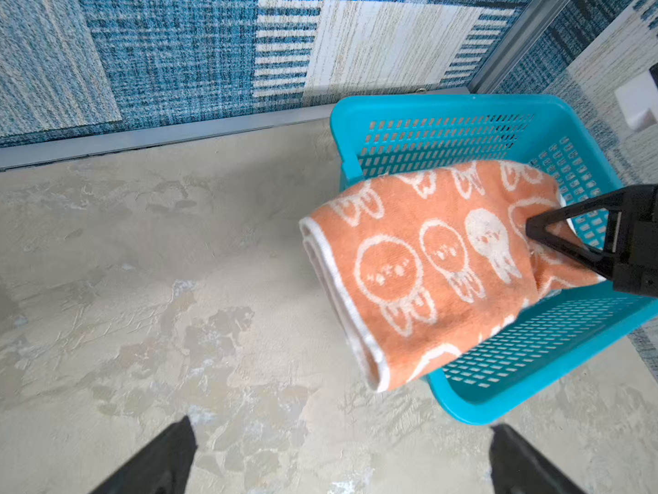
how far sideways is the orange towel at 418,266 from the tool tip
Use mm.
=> right 57mm
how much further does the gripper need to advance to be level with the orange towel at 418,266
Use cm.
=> 13.4cm
